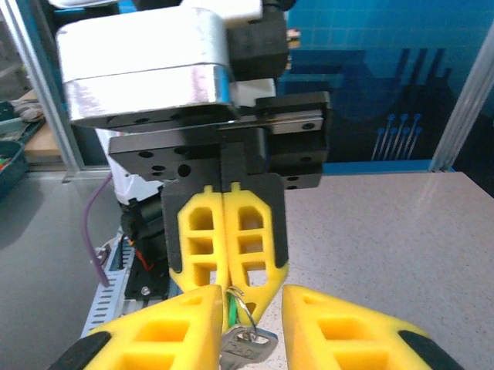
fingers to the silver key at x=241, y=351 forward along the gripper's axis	1.1 centimeters
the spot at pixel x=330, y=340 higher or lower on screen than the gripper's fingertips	lower
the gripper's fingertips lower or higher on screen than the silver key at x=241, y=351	higher
